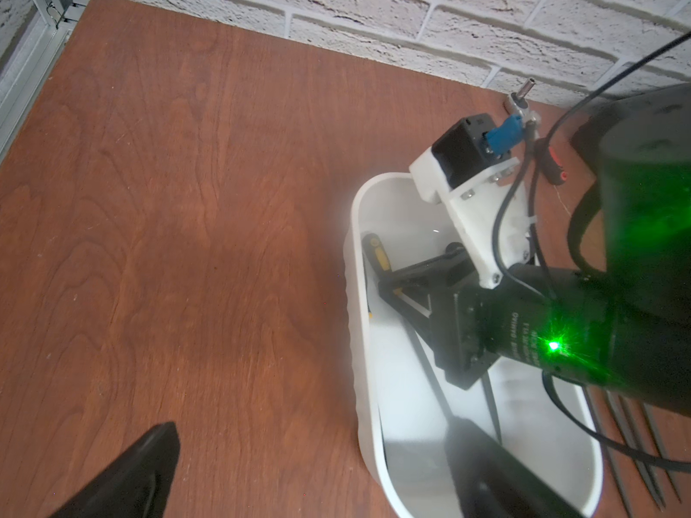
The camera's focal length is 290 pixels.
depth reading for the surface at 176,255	24.7 cm
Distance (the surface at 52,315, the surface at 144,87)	24.4 cm
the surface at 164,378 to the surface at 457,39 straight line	56.5 cm
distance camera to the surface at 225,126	31.4 cm
